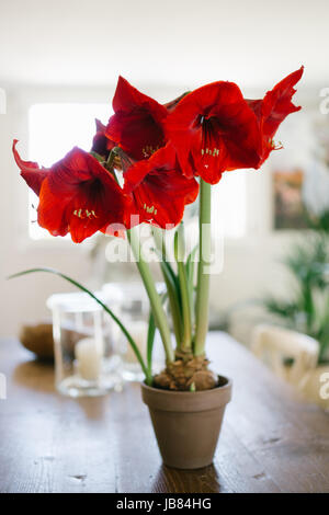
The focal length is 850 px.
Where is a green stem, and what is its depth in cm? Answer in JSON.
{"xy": [203, 269], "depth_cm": 126.9}
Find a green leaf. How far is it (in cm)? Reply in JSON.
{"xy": [98, 300], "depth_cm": 126.3}
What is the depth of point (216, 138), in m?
1.129
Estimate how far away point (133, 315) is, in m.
1.903
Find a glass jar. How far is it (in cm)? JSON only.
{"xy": [83, 346], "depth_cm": 178.1}
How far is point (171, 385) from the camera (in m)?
1.275
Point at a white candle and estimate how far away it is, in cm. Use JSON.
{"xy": [88, 358], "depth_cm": 178.8}
